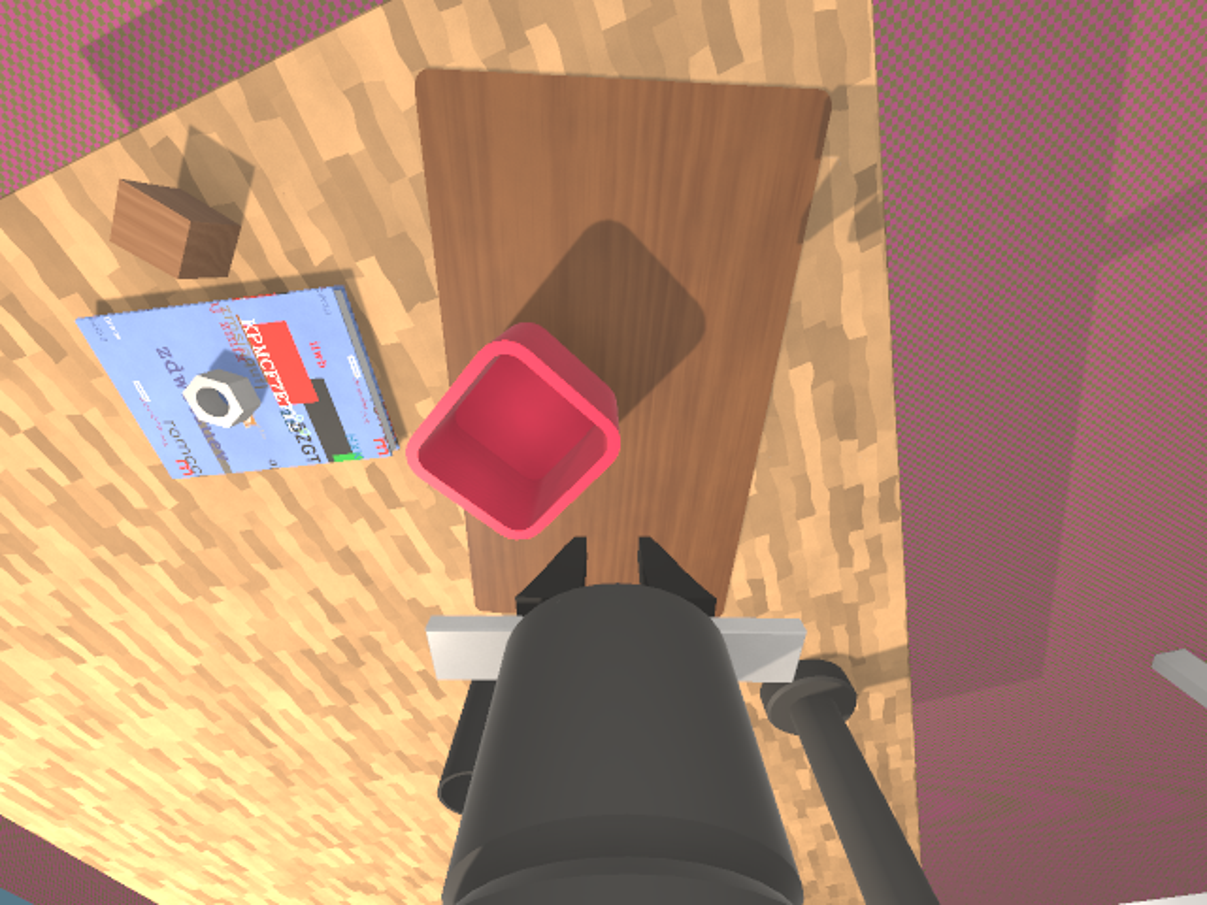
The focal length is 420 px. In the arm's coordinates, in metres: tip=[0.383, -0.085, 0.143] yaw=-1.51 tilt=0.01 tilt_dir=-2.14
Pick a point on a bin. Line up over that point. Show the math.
Bin: pixel (517, 432)
Spot straight below the gripper: (609, 464)
Offset right in the picture ≈ -0.068 m
Offset up in the picture ≈ -0.008 m, after correcting for the viewing angle (in raw pixels, the point is above the landing spot)
Picture right, in the arm's axes = (cos(yaw), sin(yaw)) = (cos(-1.51), sin(-1.51)) = (0.061, -0.998)
Picture up, in the arm's axes = (-sin(yaw), cos(yaw)) = (0.998, 0.061)
Move = offset right × picture right + offset up × picture up = -0.068 × (0.061, -0.998) + (-0.008) × (0.998, 0.061) = (-0.012, 0.067) m
Target = tip + move = (0.383, -0.085) + (-0.012, 0.067) = (0.371, -0.018) m
Distance to move = √((-0.012)² + 0.067²) = 0.068 m
Already lined up (within 0.02 m)? 0.068 ≥ 0.02, so no
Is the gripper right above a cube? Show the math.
Cube: pixel (174, 230)
Spot straight below the gripper: (609, 464)
Offset right in the picture ≈ -0.239 m
Offset up in the picture ≈ 0.122 m
Picture right, in the arm's axes = (cos(yaw), sin(yaw)) = (cos(-1.51), sin(-1.51)) = (0.061, -0.998)
Picture up, in the arm's axes = (-sin(yaw), cos(yaw)) = (0.998, 0.061)
Move = offset right × picture right + offset up × picture up = -0.239 × (0.061, -0.998) + 0.122 × (0.998, 0.061) = (0.107, 0.246) m
Target = tip + move = (0.383, -0.085) + (0.107, 0.246) = (0.490, 0.161) m
Distance to move = √(0.107² + 0.246²) = 0.268 m
Lined up (within 0.02 m)? 0.268 ≥ 0.02, so no
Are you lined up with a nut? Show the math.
Nut: pixel (214, 404)
Spot straight below the gripper: (609, 464)
Offset right in the picture ≈ -0.268 m
Offset up in the picture ≈ 0.018 m
Picture right, in the arm's axes = (cos(yaw), sin(yaw)) = (cos(-1.51), sin(-1.51)) = (0.061, -0.998)
Picture up, in the arm's axes = (-sin(yaw), cos(yaw)) = (0.998, 0.061)
Move = offset right × picture right + offset up × picture up = -0.268 × (0.061, -0.998) + 0.018 × (0.998, 0.061) = (0.002, 0.269) m
Target = tip + move = (0.383, -0.085) + (0.002, 0.269) = (0.385, 0.184) m
Distance to move = √(0.002² + 0.269²) = 0.269 m
Lined up (within 0.02 m)? 0.269 ≥ 0.02, so no
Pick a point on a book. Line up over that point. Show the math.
Book: pixel (281, 364)
Spot straight below the gripper: (609, 464)
Offset right in the picture ≈ -0.220 m
Offset up in the picture ≈ 0.043 m
Picture right, in the arm's axes = (cos(yaw), sin(yaw)) = (cos(-1.51), sin(-1.51)) = (0.061, -0.998)
Picture up, in the arm's axes = (-sin(yaw), cos(yaw)) = (0.998, 0.061)
Move = offset right × picture right + offset up × picture up = -0.220 × (0.061, -0.998) + 0.043 × (0.998, 0.061) = (0.029, 0.222) m
Target = tip + move = (0.383, -0.085) + (0.029, 0.222) = (0.412, 0.137) m
Distance to move = √(0.029² + 0.222²) = 0.224 m
Already lined up (within 0.02 m)? 0.224 ≥ 0.02, so no
